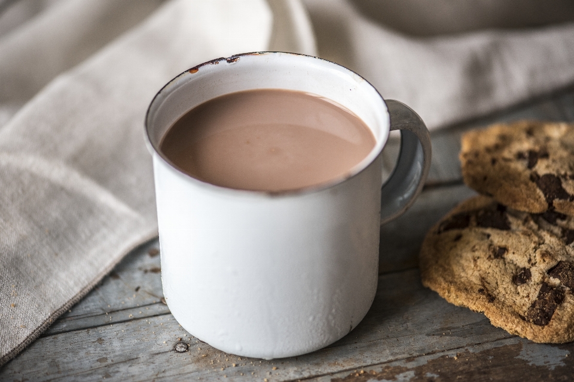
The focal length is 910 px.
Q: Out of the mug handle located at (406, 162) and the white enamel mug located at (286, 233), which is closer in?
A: The white enamel mug.
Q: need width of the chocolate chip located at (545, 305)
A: Approximately 0.8 centimeters.
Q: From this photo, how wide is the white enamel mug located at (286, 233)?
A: Approximately 8.0 centimeters.
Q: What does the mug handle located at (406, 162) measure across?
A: Approximately 1.3 centimeters.
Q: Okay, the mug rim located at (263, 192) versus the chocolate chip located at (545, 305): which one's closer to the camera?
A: The mug rim.
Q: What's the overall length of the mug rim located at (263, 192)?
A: Approximately 7.6 centimeters.
